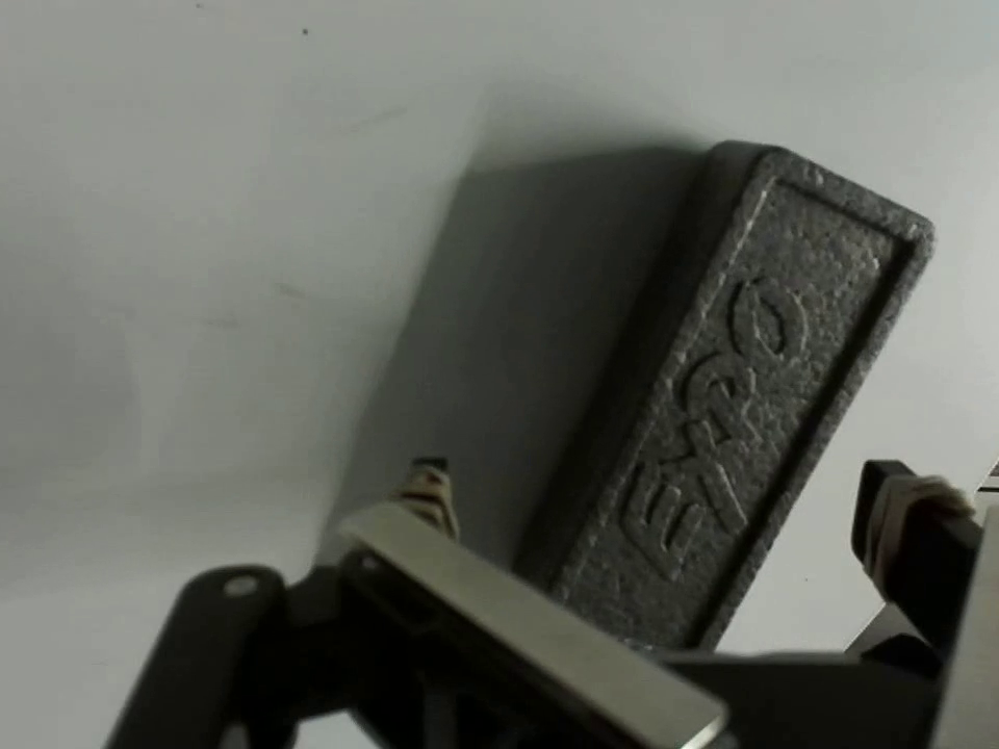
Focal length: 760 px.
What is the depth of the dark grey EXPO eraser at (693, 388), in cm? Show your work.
Real span ≈ 5.5 cm
Edge pixels: (613, 349), (823, 453)
Span in the image = √((823 − 613)² + (453 − 349)²) = 234 px
Depth = focal length × real span ÷ span in the image = 760 × 5.5 ÷ 234 = 17.9 cm
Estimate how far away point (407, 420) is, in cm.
19.3
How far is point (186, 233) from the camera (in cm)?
17.0
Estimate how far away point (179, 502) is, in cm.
19.0
